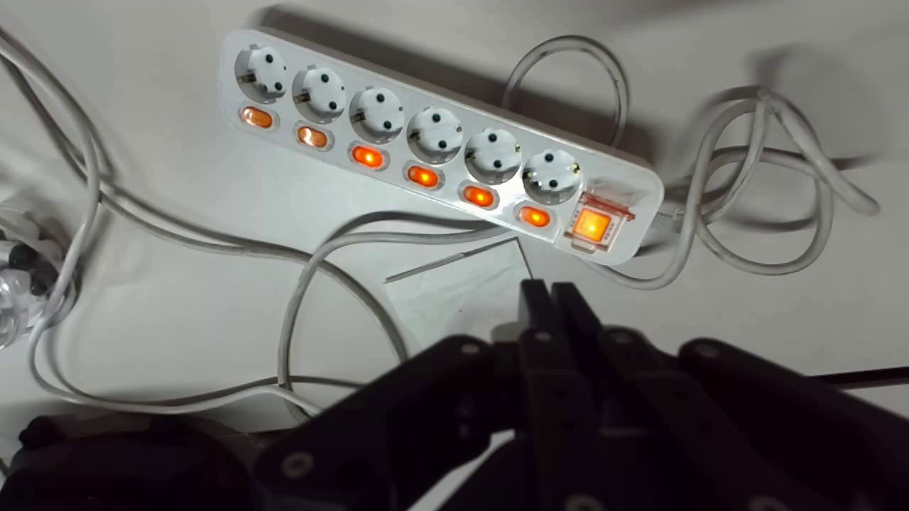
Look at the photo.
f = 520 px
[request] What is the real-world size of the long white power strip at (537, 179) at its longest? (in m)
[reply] 0.314 m
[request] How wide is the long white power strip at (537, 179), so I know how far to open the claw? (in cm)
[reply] 7.5 cm
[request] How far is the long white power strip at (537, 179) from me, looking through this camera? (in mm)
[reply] 374 mm
